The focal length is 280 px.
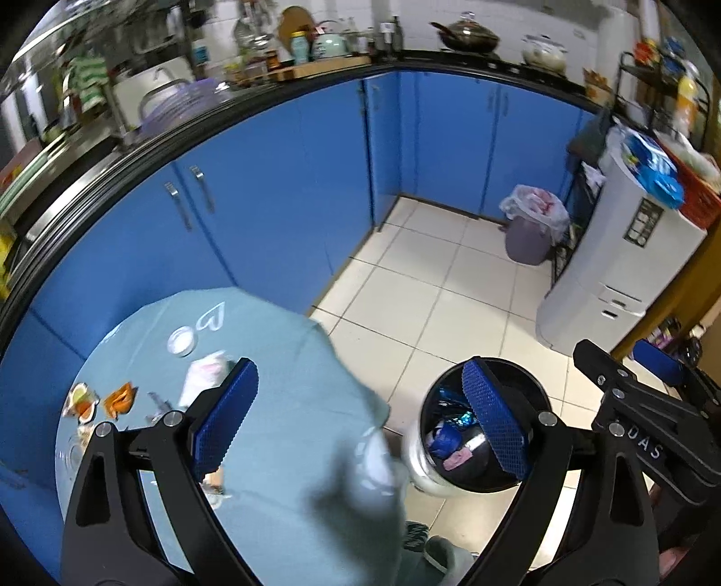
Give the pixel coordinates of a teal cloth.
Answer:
(289, 406)

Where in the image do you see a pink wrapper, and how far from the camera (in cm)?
[456, 459], 48.5 cm

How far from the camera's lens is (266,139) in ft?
1.822

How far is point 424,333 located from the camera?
0.965 metres

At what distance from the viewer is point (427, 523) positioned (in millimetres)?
561

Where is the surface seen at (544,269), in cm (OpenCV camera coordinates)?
(87.5, -10.3, 111.4)

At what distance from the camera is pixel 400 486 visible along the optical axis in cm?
20.3

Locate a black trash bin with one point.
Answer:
(532,397)

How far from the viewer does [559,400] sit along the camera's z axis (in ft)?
2.400

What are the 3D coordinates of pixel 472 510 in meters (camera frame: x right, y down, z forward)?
(0.322, 0.628, 0.566)

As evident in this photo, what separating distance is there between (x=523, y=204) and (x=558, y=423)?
115.2 centimetres

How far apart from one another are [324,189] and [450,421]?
0.745m

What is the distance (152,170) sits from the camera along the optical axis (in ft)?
1.145

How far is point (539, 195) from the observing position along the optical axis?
1010 mm

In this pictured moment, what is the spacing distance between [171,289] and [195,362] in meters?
0.301

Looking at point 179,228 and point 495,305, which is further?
point 495,305

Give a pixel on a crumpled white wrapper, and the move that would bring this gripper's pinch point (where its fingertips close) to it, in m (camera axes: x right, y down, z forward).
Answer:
[203,377], offset (-0.164, 0.056, 0.119)

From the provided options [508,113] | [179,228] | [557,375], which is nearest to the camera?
[179,228]

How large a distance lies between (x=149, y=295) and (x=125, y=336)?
0.122 m

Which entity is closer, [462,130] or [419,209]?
[462,130]

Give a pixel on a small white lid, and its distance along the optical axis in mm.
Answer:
(183, 341), 300 mm

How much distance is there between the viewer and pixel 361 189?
3.521ft
